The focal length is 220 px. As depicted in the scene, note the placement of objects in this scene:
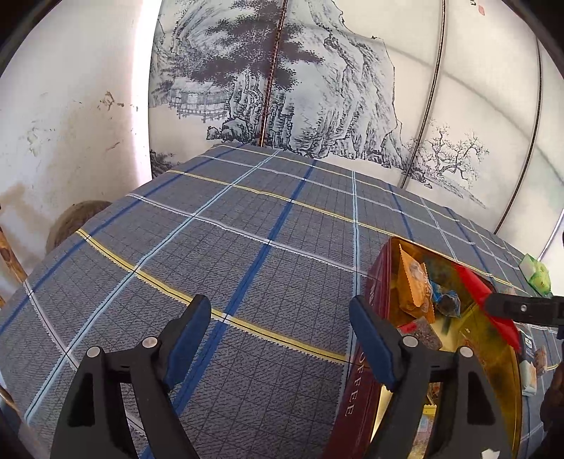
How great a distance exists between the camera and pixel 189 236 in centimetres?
23.0

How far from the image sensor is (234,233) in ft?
0.816

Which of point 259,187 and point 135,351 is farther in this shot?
point 259,187

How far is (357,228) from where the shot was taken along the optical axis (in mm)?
306

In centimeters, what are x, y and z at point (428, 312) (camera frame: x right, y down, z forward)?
(15.0, 7.3, 17.6)

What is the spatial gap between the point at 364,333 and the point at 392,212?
35.7cm

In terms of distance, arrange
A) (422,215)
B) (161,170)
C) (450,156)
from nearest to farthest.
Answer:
(422,215) → (450,156) → (161,170)

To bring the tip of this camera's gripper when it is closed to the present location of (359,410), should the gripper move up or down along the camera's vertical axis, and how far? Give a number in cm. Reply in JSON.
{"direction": "down", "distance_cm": 5.7}

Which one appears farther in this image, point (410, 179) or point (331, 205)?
point (410, 179)

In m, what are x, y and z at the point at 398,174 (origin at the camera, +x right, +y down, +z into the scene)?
(0.393, -0.218, 0.626)

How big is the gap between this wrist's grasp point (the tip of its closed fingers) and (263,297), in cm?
5.8

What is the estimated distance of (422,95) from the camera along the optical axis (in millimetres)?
449

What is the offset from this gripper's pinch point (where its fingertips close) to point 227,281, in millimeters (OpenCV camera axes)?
(-49, 2, 61)

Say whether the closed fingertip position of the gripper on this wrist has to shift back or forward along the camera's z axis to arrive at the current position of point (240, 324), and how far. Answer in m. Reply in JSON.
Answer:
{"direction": "forward", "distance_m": 0.029}

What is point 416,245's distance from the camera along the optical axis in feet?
0.663

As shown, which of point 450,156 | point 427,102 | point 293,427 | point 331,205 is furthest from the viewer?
point 450,156

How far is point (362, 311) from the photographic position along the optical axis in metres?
0.093

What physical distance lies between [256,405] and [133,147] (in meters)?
0.997

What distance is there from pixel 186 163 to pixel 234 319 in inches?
14.55

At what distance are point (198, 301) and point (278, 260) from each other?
13.6 centimetres

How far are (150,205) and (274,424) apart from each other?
0.296m

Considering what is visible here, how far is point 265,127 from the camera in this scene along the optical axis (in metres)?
0.626

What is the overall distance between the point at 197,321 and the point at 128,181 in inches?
38.17

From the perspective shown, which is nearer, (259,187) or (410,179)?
(259,187)

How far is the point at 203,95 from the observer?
579mm

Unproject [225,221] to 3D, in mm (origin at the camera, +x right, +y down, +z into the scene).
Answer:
(-68, -23, 264)

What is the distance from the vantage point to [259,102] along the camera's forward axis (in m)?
0.577
